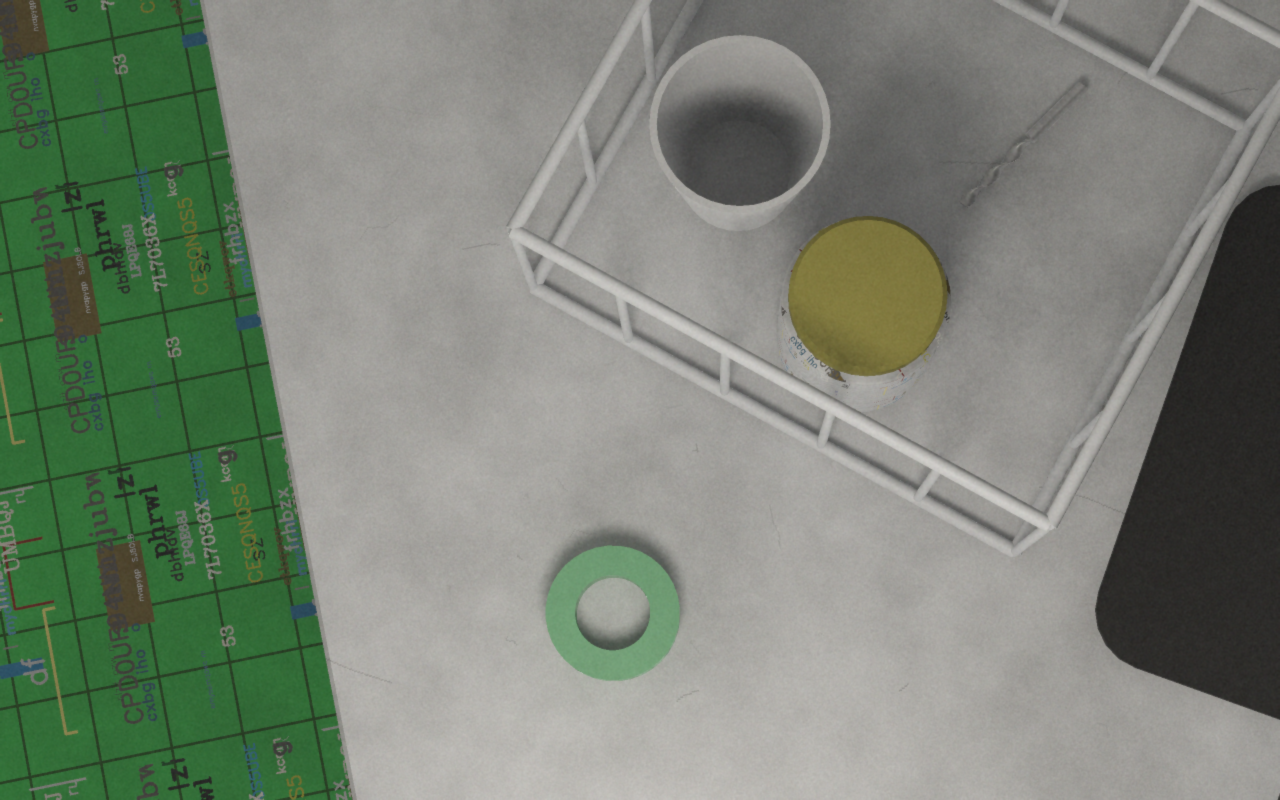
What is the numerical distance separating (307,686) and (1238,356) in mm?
1073

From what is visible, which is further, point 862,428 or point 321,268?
point 321,268

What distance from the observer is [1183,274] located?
126.2 centimetres

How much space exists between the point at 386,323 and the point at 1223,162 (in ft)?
1.213

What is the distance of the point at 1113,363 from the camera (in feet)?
4.611

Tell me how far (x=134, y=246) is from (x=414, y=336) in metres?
0.988

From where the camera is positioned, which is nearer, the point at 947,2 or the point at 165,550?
the point at 947,2

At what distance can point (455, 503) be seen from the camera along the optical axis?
4.631ft

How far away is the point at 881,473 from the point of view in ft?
4.600

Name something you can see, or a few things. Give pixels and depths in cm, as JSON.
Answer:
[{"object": "jar", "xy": [863, 311], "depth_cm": 129.3}, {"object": "cup", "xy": [739, 129], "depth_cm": 142.4}]

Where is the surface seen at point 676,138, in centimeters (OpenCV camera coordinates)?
(1.5, -11.1, 138.1)

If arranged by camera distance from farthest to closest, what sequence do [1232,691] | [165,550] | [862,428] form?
[165,550] → [1232,691] → [862,428]

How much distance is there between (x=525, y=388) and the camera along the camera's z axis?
141.7 cm

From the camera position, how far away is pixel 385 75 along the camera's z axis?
143.4 cm

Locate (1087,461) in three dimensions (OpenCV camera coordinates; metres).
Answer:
(0.172, 0.024, 1.254)

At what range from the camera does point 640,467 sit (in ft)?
4.631

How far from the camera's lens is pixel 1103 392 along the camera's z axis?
1.404m

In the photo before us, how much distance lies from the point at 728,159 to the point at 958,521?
0.186m
